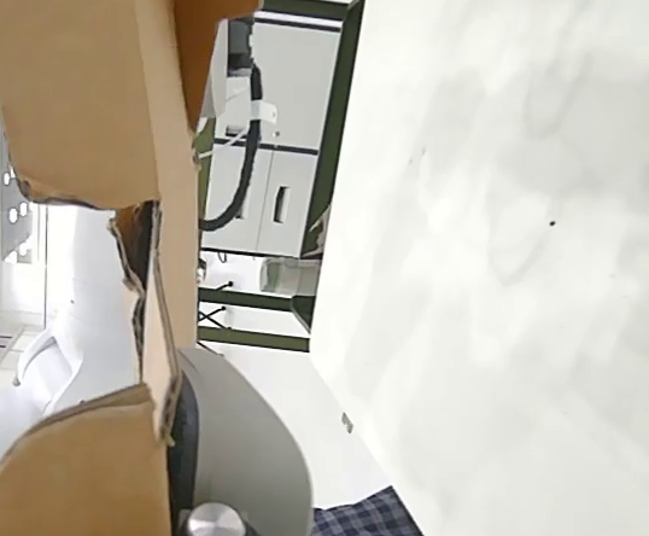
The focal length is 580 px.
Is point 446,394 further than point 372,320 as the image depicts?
No

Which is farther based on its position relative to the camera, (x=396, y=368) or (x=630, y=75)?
(x=396, y=368)

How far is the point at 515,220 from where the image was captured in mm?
373

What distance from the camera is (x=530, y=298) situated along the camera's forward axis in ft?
1.15

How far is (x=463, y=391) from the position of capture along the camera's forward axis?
1.309 feet

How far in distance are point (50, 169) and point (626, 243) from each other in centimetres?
27.0

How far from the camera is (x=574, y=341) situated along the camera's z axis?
309 mm

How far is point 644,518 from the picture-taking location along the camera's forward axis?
24.6cm

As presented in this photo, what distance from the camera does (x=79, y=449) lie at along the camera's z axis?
0.06 meters

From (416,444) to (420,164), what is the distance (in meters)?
0.22

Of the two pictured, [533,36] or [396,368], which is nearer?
[533,36]

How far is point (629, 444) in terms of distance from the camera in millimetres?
264

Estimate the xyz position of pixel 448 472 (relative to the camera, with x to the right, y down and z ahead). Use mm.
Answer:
(85, 137, 404)

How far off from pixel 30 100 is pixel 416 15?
1.699 ft

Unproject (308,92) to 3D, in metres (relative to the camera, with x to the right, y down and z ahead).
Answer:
(-0.052, -0.434, 1.544)

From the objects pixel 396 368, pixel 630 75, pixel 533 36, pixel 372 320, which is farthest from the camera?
pixel 372 320

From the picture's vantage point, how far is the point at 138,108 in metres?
0.08

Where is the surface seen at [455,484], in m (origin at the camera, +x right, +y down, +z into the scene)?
(0.087, 0.141, 0.391)

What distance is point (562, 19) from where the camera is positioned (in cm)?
35.5

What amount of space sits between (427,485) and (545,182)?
21.6cm

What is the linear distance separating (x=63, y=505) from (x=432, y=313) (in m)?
0.41

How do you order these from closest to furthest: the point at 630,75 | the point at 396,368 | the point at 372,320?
1. the point at 630,75
2. the point at 396,368
3. the point at 372,320

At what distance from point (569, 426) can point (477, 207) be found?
0.16 meters
